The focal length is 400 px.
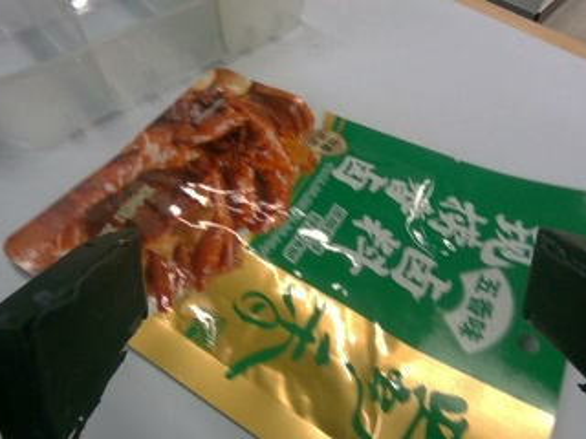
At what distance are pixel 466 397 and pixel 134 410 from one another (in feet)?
0.410

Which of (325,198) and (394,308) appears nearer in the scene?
(394,308)

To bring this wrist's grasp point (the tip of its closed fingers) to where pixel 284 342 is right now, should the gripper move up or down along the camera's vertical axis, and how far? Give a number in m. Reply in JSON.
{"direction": "down", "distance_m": 0.041}

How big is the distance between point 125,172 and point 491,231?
18.4 cm

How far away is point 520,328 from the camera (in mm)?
156

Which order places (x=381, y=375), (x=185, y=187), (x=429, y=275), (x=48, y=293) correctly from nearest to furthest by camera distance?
(x=48, y=293)
(x=381, y=375)
(x=429, y=275)
(x=185, y=187)

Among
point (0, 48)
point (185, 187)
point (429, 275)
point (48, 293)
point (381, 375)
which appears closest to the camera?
point (48, 293)

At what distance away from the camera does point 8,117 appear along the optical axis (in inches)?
7.85

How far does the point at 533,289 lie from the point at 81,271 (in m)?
0.089

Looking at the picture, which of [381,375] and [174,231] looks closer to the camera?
[381,375]

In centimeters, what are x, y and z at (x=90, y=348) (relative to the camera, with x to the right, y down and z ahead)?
(-3.5, 2.2, 6.9)

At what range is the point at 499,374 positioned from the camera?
148 mm

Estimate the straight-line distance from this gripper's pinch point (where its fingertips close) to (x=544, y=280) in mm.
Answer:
52

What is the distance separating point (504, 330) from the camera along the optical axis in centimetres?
15.6

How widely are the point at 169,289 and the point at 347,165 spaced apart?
10.5 centimetres

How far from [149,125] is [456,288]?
18.4 centimetres

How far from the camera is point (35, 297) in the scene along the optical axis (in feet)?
0.203

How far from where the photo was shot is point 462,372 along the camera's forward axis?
0.150 m

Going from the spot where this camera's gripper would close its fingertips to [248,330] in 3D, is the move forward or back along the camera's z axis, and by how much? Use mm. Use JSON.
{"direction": "forward", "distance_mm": 48}

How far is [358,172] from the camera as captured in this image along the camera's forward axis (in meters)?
0.201

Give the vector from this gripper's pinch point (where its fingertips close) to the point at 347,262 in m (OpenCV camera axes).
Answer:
(0.013, 0.010, 0.062)

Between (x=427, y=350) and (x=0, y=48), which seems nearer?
(x=427, y=350)

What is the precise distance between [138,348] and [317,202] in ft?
0.330

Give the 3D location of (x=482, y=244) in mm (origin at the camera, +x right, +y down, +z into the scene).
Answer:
(86, 11, 179)

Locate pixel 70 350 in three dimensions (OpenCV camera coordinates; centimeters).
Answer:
(-3.6, 2.1, 6.4)

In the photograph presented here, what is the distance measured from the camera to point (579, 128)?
23.8 centimetres

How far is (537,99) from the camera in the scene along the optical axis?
0.830 ft
